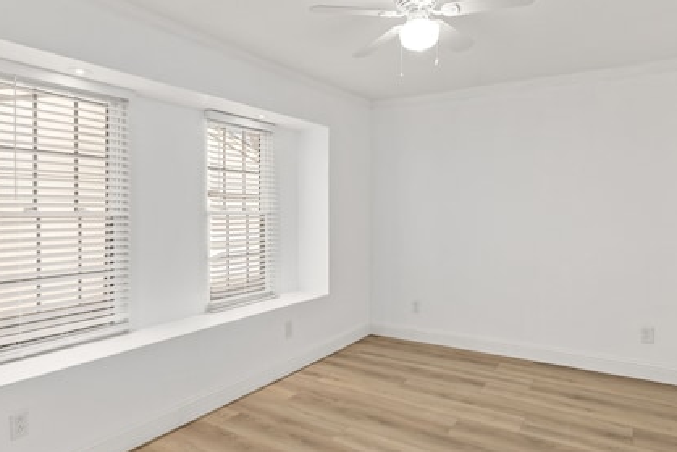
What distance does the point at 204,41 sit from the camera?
3.18 metres

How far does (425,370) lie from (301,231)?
68.7 inches

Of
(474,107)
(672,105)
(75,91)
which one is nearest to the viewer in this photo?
(75,91)

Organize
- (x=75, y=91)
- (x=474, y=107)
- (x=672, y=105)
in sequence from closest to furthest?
(x=75, y=91) < (x=672, y=105) < (x=474, y=107)

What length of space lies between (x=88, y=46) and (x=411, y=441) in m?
2.89

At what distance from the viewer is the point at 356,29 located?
120 inches

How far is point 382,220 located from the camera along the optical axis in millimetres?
5140

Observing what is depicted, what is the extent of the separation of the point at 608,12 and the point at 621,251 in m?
2.02

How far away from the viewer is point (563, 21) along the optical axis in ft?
9.43

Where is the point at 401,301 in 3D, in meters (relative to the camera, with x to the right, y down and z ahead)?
(0.68, 0.80, 5.04)

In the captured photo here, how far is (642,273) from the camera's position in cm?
380

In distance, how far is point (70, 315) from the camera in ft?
9.51

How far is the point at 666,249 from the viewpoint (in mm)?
3701

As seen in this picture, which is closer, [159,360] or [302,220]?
[159,360]

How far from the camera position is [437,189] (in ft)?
15.8

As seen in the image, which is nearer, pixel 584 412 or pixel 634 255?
pixel 584 412

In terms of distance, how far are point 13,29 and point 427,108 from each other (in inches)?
139

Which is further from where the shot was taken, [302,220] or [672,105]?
[302,220]

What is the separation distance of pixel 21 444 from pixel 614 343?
4.16 meters

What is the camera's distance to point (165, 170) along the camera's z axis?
3.35 metres

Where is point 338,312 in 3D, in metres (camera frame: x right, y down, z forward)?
(0.01, 0.86, 4.71)

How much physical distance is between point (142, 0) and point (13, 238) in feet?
4.87

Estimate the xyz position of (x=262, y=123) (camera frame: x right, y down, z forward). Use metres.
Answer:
(-0.66, -0.90, 4.18)
